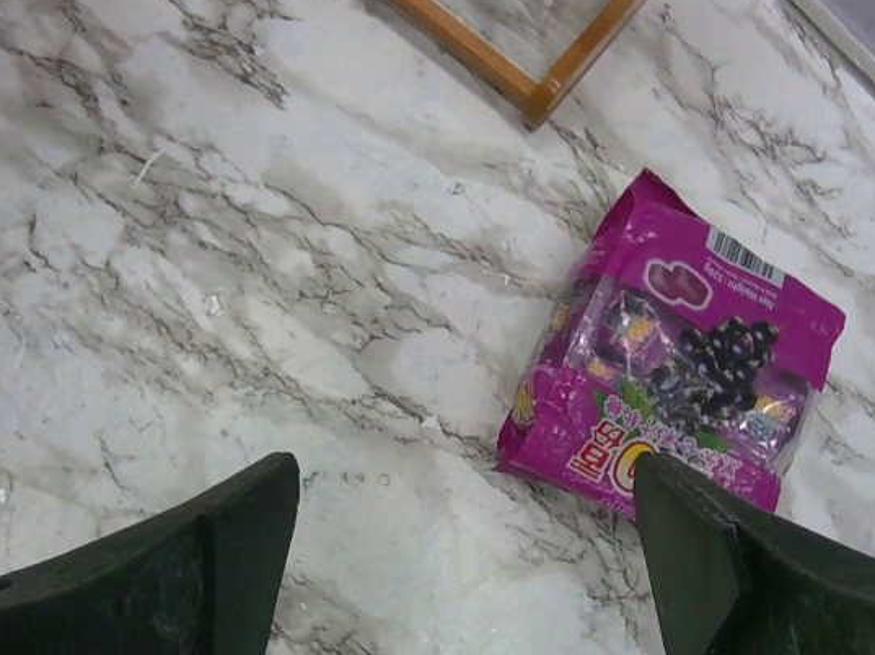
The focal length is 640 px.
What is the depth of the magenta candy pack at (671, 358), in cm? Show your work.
Real span ≈ 13.4 cm
Edges: (554, 313), (807, 412)
Span in pixels = sqrt((807 - 554)^2 + (412 - 313)^2) = 272 px
Depth = focal length * real span / span in pixels = 640 * 13.4 / 272 = 31.5 cm
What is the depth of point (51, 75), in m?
0.319
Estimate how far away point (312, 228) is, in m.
0.336
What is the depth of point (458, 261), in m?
0.352
